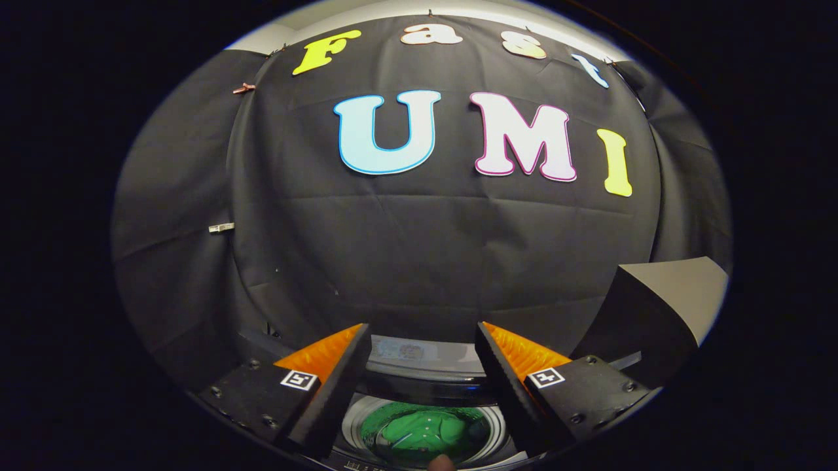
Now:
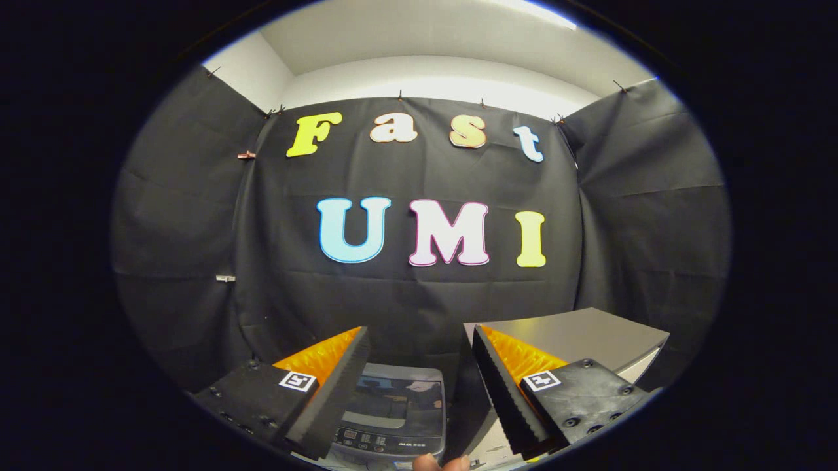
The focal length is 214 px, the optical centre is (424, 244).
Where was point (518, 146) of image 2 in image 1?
[582, 68]
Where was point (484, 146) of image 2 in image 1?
[546, 59]
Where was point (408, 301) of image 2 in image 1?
[474, 231]
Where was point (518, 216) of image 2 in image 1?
[600, 133]
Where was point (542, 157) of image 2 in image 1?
[607, 85]
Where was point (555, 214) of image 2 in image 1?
[634, 143]
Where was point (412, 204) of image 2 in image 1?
[473, 96]
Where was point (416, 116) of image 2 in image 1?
[456, 27]
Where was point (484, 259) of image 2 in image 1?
[571, 175]
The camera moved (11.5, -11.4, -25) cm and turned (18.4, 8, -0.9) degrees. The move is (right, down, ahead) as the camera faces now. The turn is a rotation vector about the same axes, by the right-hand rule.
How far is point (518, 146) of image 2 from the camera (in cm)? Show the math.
In image 1: (582, 68)
Lens distortion: too large to triangulate
Depth ~ 90.3 cm
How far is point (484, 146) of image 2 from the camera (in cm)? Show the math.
In image 1: (546, 59)
Lens distortion: too large to triangulate
Depth ~ 90.4 cm
